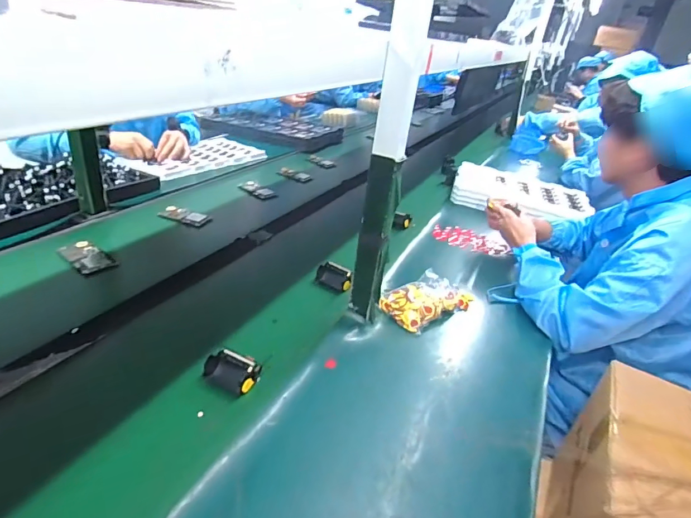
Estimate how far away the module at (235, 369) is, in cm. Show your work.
Opposite edges: (205, 360), (256, 382)
Physical size ≈ 8.2 cm
Size in pixels = √((256 - 205)² + (382 - 360)²) = 56 px
Focal length ≈ 430 px
Depth = focal length · physical size / size in pixels = 430 · 8.2 / 56 = 63.0 cm
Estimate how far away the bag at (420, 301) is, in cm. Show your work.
Opposite edges: (397, 324), (465, 289)
Physical size ≈ 15.4 cm
Size in pixels = √((465 - 397)² + (324 - 289)²) = 76 px
Depth = focal length · physical size / size in pixels = 430 · 15.4 / 76 = 87.1 cm
